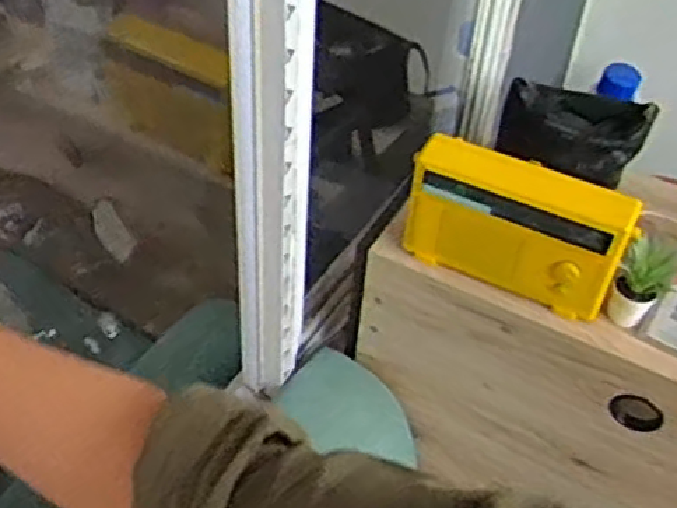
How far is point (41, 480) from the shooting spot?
1.342 feet

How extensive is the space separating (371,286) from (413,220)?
0.15 meters

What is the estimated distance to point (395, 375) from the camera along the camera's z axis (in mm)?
1430

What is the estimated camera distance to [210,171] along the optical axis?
1.37m

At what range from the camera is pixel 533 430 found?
4.367ft

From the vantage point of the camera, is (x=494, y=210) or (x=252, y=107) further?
(x=494, y=210)

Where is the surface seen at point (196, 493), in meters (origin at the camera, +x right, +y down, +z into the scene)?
(-0.060, 0.101, 0.358)

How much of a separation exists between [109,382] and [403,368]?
100.6 centimetres

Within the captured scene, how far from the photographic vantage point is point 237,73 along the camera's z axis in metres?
1.00

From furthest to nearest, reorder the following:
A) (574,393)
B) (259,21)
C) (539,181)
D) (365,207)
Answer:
1. (365,207)
2. (574,393)
3. (539,181)
4. (259,21)

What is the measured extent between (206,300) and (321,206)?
1.432ft

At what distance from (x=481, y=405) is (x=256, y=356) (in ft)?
1.19

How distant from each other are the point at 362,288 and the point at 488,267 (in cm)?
22.2

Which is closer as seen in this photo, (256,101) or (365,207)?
(256,101)

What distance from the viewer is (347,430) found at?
59.18 inches

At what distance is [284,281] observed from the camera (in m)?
1.23

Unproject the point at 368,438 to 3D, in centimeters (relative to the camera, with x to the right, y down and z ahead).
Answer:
(5.2, 32.5, 151.6)

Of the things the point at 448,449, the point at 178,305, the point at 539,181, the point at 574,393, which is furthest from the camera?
the point at 178,305

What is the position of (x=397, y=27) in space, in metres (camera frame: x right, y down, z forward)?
(0.150, -0.576, 2.188)

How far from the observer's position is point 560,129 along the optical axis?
5.180ft

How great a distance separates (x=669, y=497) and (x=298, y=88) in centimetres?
78.5

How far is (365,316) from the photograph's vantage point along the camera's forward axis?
136.8 cm

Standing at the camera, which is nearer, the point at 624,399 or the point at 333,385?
the point at 624,399
